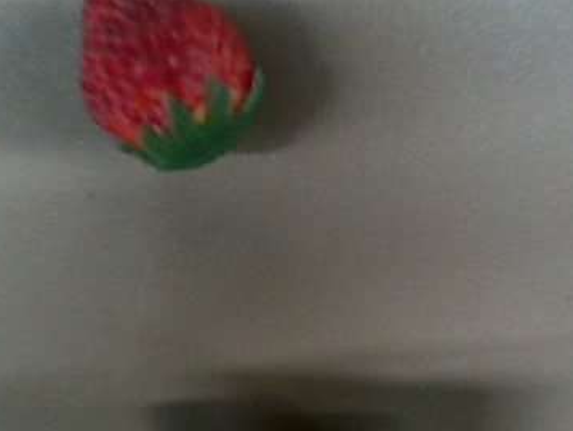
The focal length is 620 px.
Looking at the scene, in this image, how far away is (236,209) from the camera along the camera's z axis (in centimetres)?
13.5

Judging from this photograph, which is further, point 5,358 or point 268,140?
point 5,358

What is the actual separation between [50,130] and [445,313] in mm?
95

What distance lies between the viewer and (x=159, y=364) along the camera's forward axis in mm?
151

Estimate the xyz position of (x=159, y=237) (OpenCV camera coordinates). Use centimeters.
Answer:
(-2.8, 0.5, 13.9)

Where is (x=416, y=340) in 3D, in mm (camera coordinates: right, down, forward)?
(31, 29, 143)

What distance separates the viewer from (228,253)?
0.457 feet

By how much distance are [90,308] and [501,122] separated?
3.98 inches

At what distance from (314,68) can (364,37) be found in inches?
0.45

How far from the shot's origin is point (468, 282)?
0.137 metres

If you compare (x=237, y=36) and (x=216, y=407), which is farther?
(x=216, y=407)

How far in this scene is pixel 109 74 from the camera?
4.04 inches

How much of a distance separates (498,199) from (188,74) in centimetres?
7.0

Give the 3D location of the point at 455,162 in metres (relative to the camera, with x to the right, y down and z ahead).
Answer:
(0.035, -0.011, 0.128)

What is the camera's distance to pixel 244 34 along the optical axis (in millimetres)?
123

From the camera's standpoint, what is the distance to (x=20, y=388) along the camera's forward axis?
15.6cm

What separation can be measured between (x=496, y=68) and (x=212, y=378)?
9.6 centimetres

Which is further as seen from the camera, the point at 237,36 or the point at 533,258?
the point at 533,258

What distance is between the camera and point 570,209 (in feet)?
0.425

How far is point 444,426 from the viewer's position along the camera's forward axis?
151 millimetres

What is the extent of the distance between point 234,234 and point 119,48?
0.050 meters

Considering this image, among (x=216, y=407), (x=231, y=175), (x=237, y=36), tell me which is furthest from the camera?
(x=216, y=407)

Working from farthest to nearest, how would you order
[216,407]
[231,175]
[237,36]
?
[216,407], [231,175], [237,36]
